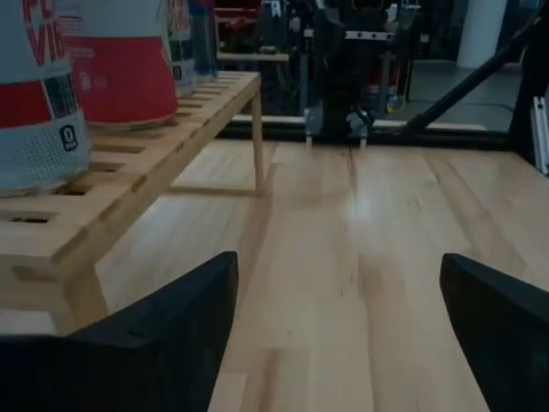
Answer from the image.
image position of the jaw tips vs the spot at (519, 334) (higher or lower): higher
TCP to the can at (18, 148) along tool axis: 5.5 centimetres
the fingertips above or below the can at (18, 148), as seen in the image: below
